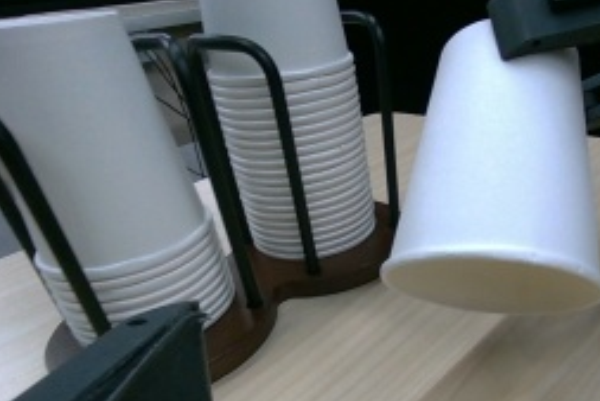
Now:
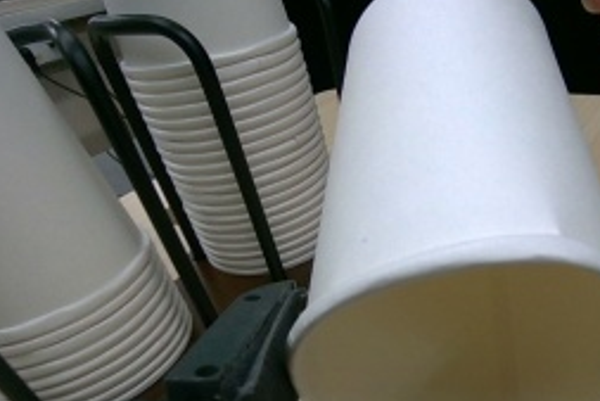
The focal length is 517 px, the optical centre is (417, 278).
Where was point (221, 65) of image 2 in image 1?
[288, 80]
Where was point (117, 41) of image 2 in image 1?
[208, 54]
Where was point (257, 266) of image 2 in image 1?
[295, 252]
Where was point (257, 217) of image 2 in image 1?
[301, 209]
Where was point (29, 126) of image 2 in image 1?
[138, 114]
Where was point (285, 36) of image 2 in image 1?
[343, 62]
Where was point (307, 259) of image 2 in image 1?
[337, 252]
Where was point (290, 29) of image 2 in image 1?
[348, 57]
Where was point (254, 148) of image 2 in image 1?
[306, 151]
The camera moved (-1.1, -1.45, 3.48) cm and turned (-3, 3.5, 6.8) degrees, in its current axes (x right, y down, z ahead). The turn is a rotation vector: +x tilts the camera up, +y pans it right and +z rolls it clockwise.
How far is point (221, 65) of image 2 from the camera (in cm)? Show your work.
Match in image 1: (288, 80)
Lens distortion: small
With the camera's turn undone = (288, 80) rotated by (3, -3.5, -6.8) degrees = (225, 64)
Parallax in x = 225 - 221 = 4 px, too small to triangulate
Estimated depth: about 19.4 cm
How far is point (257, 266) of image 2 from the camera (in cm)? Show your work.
Match in image 1: (295, 252)
Lens distortion: small
With the camera's turn undone = (295, 252) rotated by (3, -3.5, -6.8) degrees = (257, 241)
Parallax in y = 241 - 266 = -25 px
Pixels from centre = 241 - 278 = -37 px
Depth = (focal length * move down - pixels from centre * move ahead) / parallax = (517 * (-1.45) - (-37) * 3.48) / (-25) = (-749.65 - (-128.76)) / (-25) = -620.89 / (-25) = 24.8 cm
